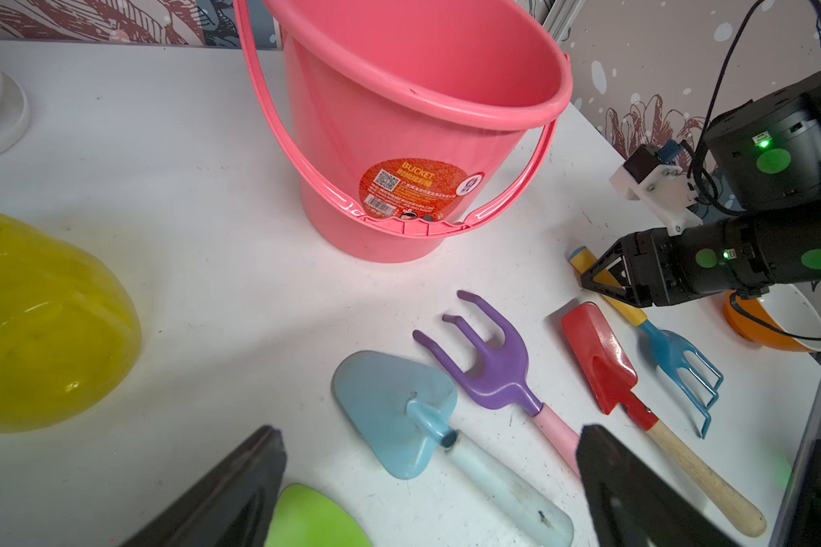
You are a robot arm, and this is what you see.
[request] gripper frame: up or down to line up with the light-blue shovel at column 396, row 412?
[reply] down
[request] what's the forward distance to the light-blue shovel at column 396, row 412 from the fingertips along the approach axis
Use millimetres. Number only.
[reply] 88
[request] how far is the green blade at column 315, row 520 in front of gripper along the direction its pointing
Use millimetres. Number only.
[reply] 38
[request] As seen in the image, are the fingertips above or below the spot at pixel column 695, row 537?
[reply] above
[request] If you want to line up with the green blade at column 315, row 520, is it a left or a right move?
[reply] left
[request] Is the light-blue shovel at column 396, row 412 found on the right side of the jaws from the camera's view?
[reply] no
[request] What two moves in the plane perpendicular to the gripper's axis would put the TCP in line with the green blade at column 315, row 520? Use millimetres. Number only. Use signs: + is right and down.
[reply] (-68, 122)
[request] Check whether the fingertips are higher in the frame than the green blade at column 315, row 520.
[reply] yes
